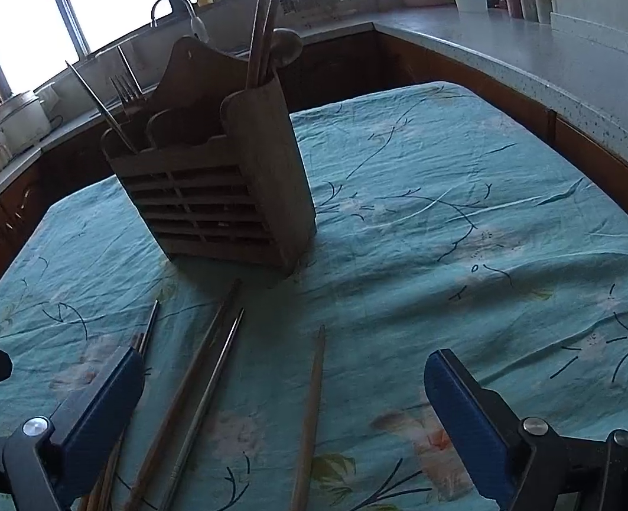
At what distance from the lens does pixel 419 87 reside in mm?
513

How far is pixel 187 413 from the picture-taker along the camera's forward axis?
0.662 feet

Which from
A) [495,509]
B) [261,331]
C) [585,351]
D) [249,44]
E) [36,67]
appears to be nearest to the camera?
[495,509]

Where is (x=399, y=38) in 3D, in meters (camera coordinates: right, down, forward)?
(0.245, -0.585, 0.845)

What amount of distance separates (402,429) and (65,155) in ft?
5.243

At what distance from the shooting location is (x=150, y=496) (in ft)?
0.524

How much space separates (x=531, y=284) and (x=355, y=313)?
4.70 inches

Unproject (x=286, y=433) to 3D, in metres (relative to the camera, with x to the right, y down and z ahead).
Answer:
(-0.013, 0.096, 0.181)

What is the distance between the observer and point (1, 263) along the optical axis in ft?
3.039

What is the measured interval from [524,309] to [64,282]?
456 mm

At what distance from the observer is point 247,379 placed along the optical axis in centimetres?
21.3

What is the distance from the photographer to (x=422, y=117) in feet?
1.448

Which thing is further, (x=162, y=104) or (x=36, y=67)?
(x=36, y=67)

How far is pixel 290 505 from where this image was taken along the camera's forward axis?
148 millimetres

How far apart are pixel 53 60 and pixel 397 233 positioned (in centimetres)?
234.6

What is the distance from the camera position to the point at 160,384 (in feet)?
0.736

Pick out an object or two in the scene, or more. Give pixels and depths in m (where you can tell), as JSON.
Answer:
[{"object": "wooden utensil holder", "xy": [216, 186], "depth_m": 0.247}, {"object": "ladle-like spoon", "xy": [285, 47], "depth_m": 0.231}, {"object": "thin metal stick", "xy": [98, 102]}, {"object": "sink tap", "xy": [199, 28], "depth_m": 1.336}]
